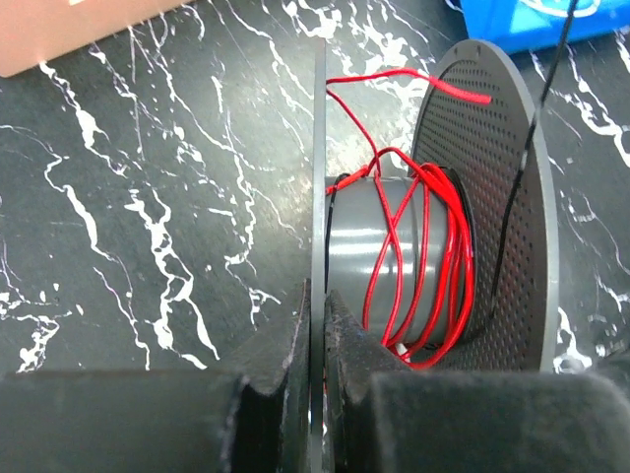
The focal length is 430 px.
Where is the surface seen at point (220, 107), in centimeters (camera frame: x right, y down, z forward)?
(-6.9, -9.5, 31.6)

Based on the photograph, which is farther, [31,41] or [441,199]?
[31,41]

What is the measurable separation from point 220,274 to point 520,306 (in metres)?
0.22

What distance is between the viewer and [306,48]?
1.041 ft

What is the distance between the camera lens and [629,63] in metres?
0.32

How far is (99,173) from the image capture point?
31.4 centimetres

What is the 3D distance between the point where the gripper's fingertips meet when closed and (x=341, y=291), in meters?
0.02

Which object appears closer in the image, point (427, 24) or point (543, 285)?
point (543, 285)

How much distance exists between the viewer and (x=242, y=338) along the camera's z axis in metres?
0.31

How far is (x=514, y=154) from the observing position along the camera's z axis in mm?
136

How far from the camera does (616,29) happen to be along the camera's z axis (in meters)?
0.29

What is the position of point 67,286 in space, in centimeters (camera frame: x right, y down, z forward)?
(-18.0, 3.6, 31.0)

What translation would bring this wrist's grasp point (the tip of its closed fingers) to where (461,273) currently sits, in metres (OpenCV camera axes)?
(0.057, -0.005, 0.018)

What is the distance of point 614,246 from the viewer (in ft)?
1.01

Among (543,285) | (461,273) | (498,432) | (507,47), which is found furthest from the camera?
(507,47)

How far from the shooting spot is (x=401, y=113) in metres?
0.31

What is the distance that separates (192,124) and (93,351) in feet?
0.59

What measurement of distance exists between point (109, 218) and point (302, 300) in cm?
24.2

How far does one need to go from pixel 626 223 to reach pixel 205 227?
31.2 cm

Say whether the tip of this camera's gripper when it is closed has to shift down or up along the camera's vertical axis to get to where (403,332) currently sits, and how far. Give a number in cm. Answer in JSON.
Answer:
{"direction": "down", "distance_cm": 1.9}

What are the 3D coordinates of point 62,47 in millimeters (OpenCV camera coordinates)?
(-184, -137, 312)

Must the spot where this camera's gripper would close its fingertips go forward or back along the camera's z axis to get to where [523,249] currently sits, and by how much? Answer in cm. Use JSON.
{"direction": "back", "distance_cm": 2.2}

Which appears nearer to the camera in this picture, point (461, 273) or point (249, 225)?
point (461, 273)

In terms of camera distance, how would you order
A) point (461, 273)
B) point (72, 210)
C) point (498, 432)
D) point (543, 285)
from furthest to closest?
point (72, 210) > point (461, 273) > point (543, 285) > point (498, 432)

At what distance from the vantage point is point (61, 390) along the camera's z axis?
0.03m

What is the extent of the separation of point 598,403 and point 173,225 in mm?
307

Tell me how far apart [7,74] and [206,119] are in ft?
0.49
